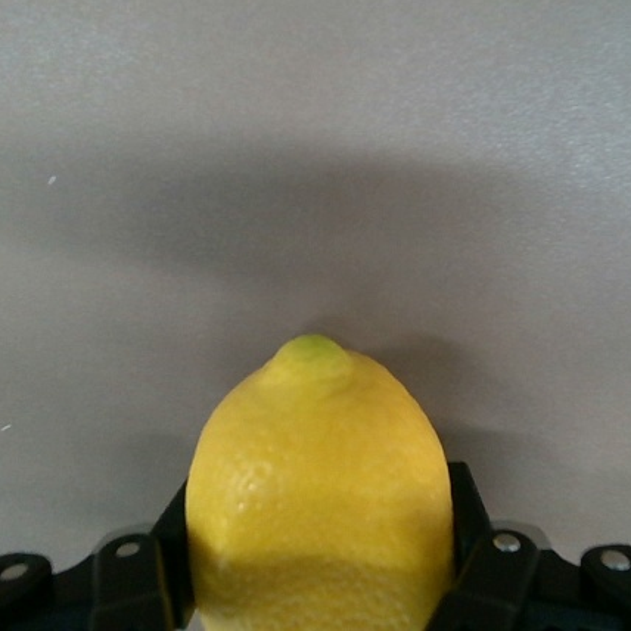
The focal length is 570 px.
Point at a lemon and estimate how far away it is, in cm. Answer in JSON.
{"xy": [317, 490], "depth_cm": 10.8}
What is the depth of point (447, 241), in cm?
15.5
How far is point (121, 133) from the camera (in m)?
0.16
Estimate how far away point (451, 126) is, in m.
0.15
